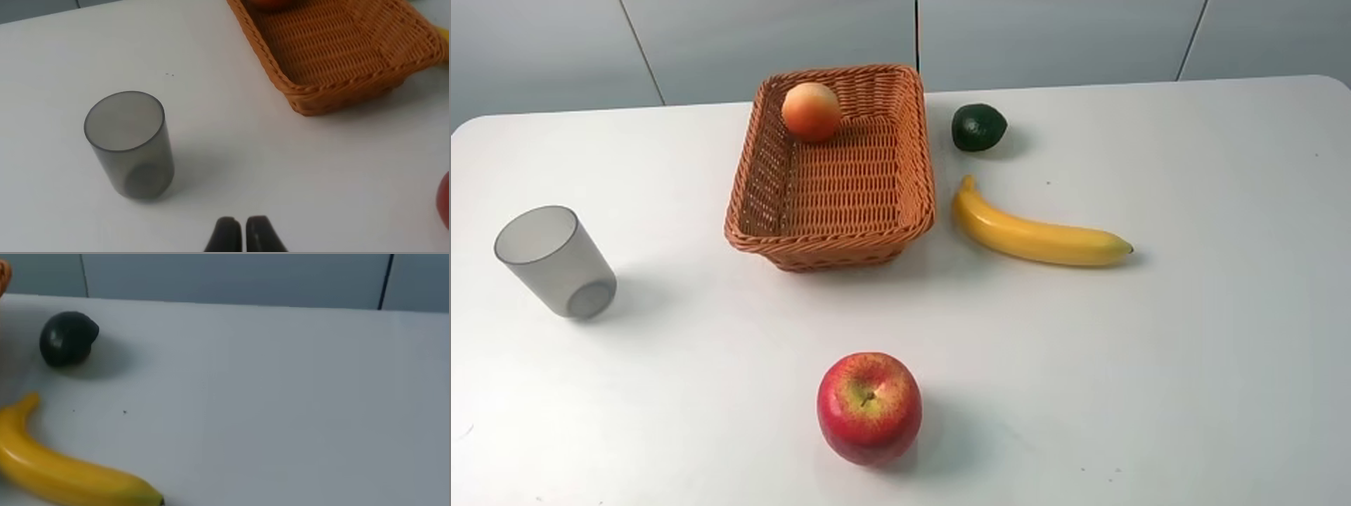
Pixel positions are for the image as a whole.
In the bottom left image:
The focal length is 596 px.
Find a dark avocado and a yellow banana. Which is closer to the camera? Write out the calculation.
Dark avocado: pixel (68, 338), depth: about 57.5 cm
Yellow banana: pixel (63, 468), depth: about 45.4 cm
Depths: 45.4 < 57.5
Closer: yellow banana
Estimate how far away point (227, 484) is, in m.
0.483
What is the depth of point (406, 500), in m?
0.468
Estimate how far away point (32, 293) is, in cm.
84.0
